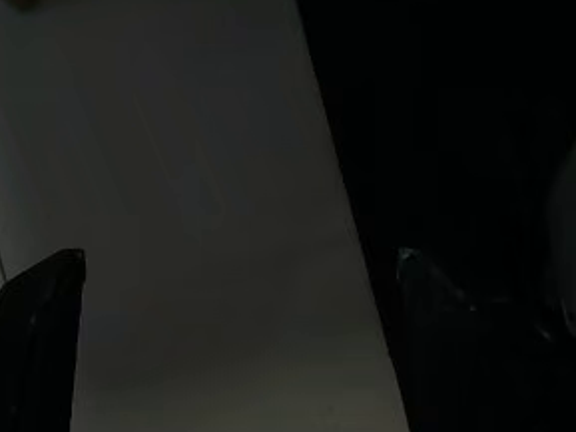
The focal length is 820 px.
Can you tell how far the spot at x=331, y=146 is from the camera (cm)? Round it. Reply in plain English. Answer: The spot at x=331, y=146 sits about 63 cm away.
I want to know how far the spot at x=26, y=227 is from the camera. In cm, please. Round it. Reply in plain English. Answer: It's 66 cm away.
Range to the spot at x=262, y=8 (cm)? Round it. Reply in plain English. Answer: I'd estimate 62 cm.
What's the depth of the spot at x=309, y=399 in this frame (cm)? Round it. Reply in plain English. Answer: Roughly 65 cm.
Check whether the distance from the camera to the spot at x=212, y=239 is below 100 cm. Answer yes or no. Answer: yes
